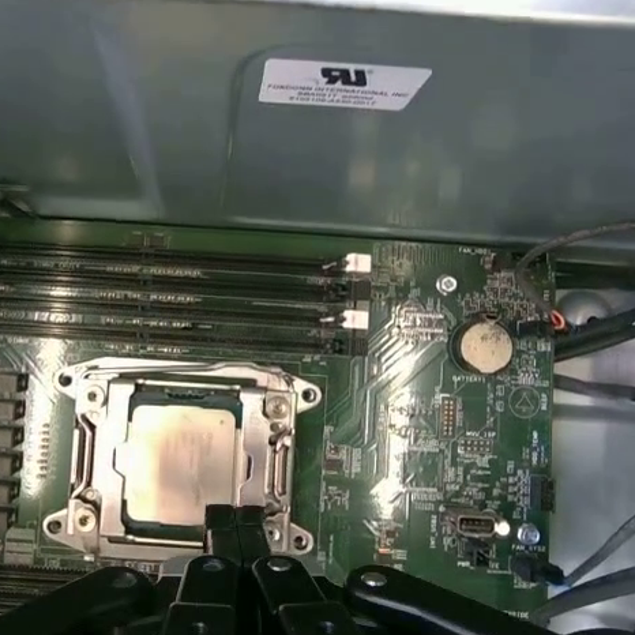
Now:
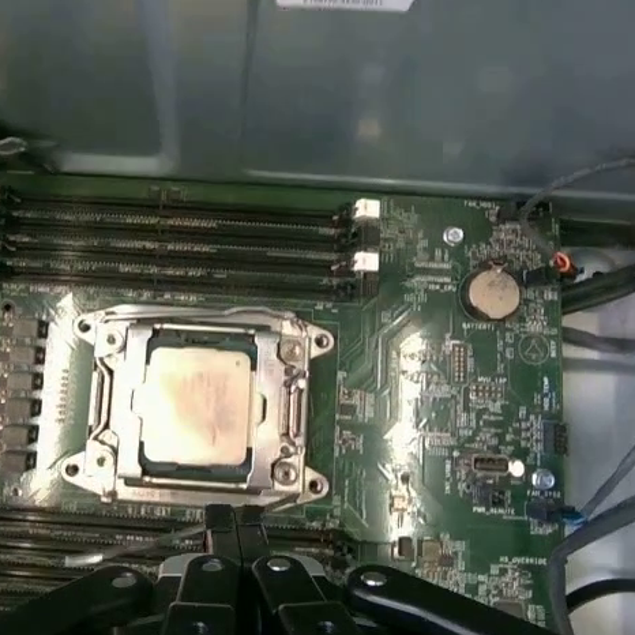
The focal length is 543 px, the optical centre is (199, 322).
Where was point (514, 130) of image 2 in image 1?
[513, 197]
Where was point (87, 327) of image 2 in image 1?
[68, 381]
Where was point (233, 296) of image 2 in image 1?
[218, 348]
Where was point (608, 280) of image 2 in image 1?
[604, 327]
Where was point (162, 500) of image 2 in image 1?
[146, 557]
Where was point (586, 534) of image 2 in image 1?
[572, 600]
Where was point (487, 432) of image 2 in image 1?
[474, 487]
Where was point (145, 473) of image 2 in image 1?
[128, 531]
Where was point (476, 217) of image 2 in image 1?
[470, 265]
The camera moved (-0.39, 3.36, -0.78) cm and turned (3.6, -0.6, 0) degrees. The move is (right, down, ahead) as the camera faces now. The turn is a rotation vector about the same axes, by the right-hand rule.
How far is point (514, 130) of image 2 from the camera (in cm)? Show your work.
Match in image 1: (513, 197)
Lens distortion: small
With the camera's turn undone = (513, 197) rotated by (-3.6, 0.6, 0) degrees = (517, 232)
Shift in y = 232 − 130 = 102 px
Pixels from centre = 232 − 322 = -90 px
Depth = (focal length × move down − pixels from centre × move ahead) / shift = (543 × 3.36 − (-90) × (-0.78)) / 102 = (1824.48 − 70.2) / 102 = 1754.28 / 102 = 17.2 cm
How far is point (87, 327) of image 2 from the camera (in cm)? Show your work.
Match in image 1: (68, 381)
Lens distortion: small
With the camera's turn undone = (68, 381) rotated by (-3.6, 0.6, 0) degrees = (73, 416)
Shift in y = 416 − 327 = 89 px
Pixels from centre = 416 − 322 = 94 px
Depth = (focal length × move down − pixels from centre × move ahead) / shift = (543 × 3.36 − 94 × (-0.78)) / 89 = (1824.48 − (-73.32)) / 89 = 1897.8 / 89 = 21.3 cm
